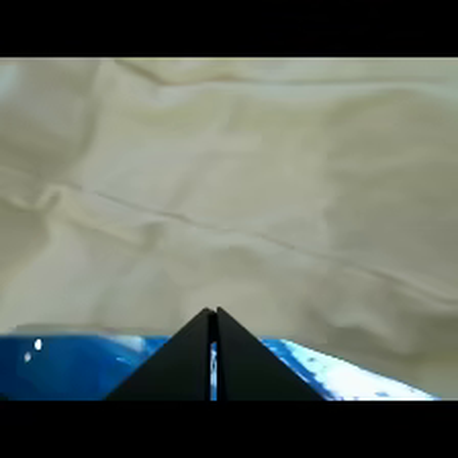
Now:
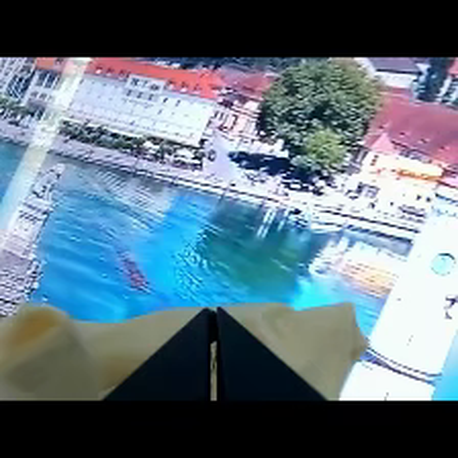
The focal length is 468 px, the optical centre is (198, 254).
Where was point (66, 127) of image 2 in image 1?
out of view
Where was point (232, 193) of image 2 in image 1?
out of view
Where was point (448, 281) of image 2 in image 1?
out of view
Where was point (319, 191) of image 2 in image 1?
out of view
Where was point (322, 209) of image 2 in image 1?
out of view
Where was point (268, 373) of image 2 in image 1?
on the gripper
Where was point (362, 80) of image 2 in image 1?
out of view
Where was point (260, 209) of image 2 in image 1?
out of view
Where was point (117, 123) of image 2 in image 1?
out of view
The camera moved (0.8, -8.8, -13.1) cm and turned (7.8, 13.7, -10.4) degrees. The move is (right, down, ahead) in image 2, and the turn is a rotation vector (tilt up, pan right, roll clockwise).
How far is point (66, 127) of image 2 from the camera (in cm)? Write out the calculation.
Same point in image 1: out of view, so can't triangulate
Estimated depth ≈ 48.2 cm
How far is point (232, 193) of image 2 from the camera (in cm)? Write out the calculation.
Same point in image 1: out of view, so can't triangulate
Estimated depth ≈ 40.4 cm
